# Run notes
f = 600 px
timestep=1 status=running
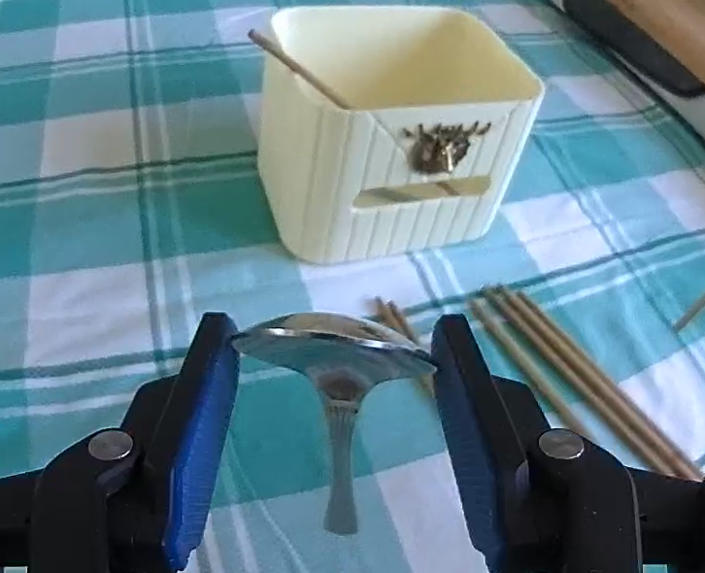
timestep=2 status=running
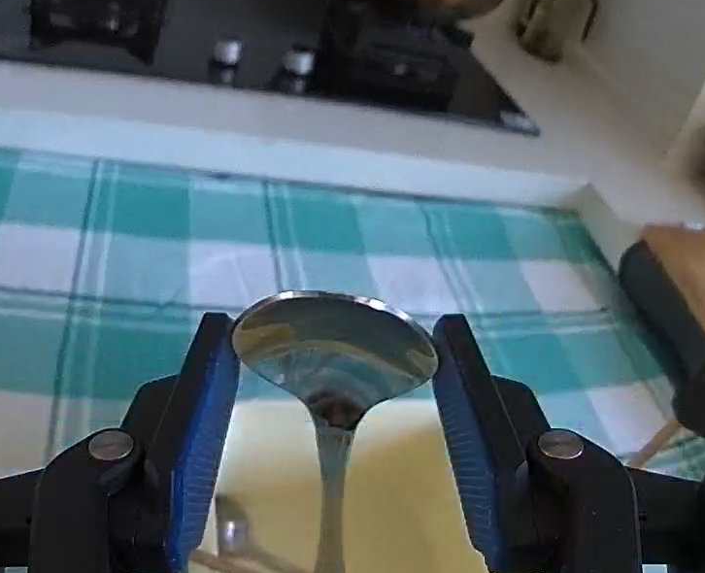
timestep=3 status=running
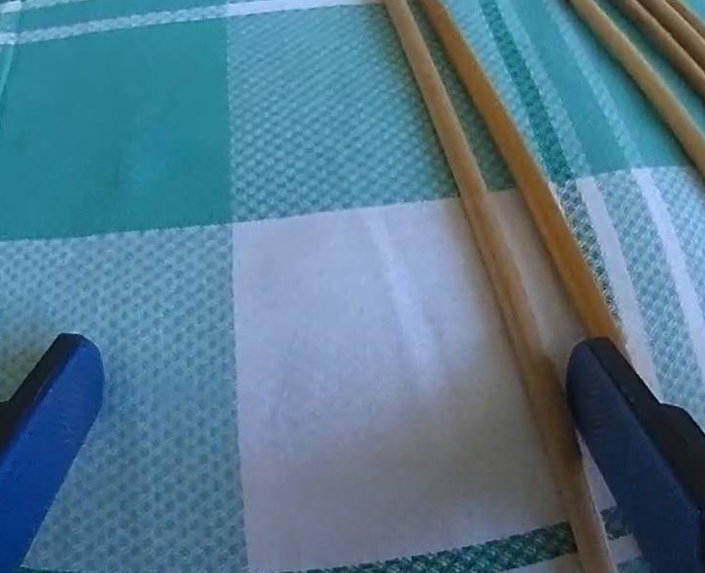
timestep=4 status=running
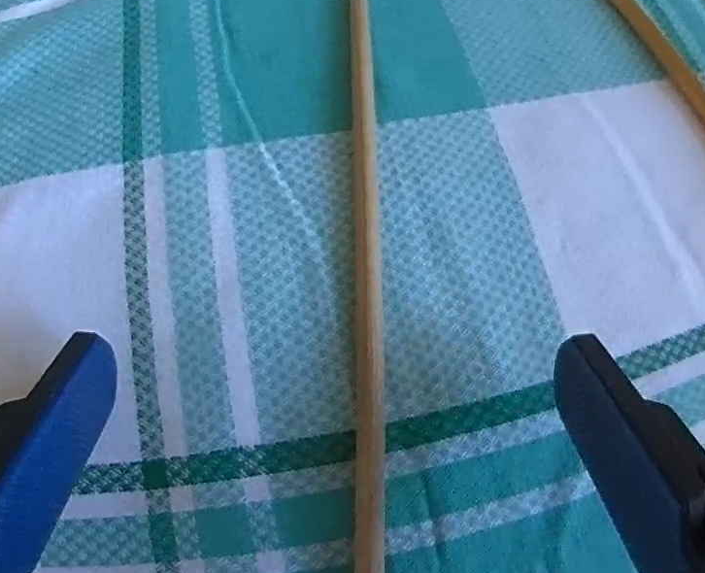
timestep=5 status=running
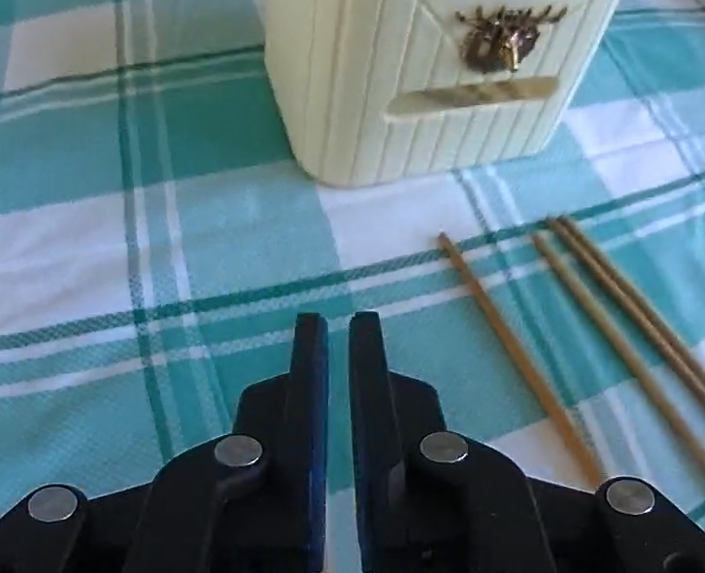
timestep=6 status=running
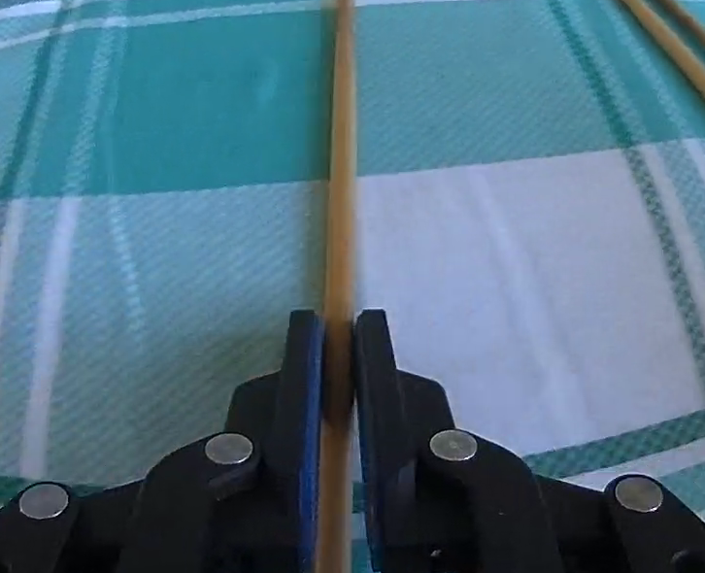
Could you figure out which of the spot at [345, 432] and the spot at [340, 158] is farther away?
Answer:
the spot at [340, 158]
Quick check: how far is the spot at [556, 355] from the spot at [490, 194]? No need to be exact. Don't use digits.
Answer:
two inches
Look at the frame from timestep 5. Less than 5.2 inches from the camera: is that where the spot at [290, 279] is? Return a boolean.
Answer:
false
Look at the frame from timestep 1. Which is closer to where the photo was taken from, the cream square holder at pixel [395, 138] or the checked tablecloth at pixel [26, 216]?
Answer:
the cream square holder
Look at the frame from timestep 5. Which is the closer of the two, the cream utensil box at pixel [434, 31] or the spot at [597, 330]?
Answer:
the cream utensil box at pixel [434, 31]
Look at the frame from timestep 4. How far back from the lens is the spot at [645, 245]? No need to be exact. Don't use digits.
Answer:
six inches
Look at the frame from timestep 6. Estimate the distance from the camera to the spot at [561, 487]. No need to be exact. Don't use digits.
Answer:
three inches
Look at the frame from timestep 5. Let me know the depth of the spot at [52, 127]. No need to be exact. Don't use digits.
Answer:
twelve inches
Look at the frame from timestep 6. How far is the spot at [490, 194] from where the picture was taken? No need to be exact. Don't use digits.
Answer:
six inches
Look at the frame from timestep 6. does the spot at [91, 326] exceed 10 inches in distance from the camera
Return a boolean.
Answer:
false
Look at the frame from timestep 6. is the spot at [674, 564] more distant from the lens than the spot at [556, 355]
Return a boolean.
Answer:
false
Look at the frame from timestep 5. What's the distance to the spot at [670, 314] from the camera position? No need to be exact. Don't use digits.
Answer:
twelve inches
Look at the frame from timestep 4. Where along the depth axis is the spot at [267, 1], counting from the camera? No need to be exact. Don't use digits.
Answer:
seven inches
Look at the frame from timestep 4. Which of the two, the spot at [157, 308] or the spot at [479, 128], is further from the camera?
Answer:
the spot at [479, 128]
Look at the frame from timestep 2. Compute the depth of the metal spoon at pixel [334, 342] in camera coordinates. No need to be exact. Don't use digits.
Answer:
five inches
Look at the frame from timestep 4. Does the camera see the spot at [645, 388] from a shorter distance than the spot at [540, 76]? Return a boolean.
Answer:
true
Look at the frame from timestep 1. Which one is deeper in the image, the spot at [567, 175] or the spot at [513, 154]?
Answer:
the spot at [567, 175]
